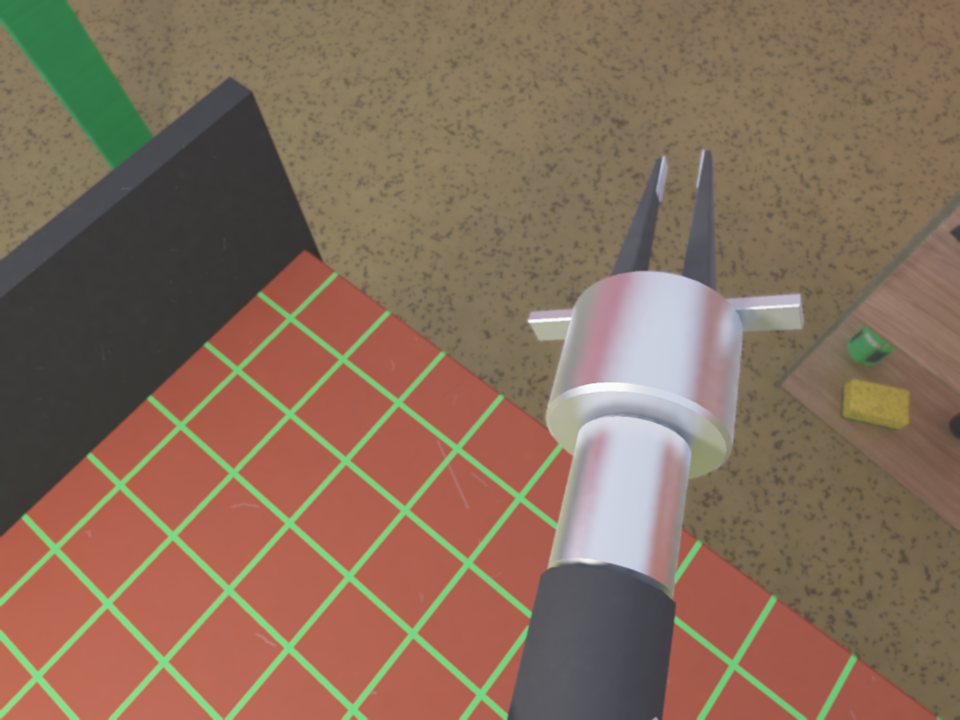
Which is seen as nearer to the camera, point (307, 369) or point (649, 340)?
point (649, 340)

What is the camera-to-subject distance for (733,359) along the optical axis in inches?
10.05

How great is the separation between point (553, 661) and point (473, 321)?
1153 millimetres

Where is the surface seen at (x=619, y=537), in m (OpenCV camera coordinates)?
(0.043, 0.055, 0.217)

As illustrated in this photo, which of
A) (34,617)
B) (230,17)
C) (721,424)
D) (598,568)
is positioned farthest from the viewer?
(230,17)

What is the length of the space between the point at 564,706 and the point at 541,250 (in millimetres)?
1257

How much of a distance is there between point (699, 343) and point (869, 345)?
1154 mm

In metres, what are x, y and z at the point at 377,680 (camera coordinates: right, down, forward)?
(-0.064, 0.201, 0.437)

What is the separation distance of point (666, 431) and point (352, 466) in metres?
0.301

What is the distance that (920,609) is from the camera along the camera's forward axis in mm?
1116

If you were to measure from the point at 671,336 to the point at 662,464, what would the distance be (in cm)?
4.5

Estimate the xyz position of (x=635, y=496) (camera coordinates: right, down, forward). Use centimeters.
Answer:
(5.0, 4.4, 22.5)

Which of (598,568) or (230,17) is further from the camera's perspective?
(230,17)

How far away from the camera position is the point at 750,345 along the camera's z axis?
4.297 feet

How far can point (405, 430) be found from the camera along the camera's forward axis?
1.653 ft

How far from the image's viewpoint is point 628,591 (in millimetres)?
207

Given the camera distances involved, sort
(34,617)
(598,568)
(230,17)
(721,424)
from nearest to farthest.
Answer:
(598,568) → (721,424) → (34,617) → (230,17)

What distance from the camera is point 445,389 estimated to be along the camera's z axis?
516mm

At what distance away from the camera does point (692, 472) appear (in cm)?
26.7

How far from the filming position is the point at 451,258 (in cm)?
140.0

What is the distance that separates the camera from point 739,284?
53.67 inches

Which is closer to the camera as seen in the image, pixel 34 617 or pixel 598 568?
pixel 598 568

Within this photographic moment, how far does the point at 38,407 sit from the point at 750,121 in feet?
4.920
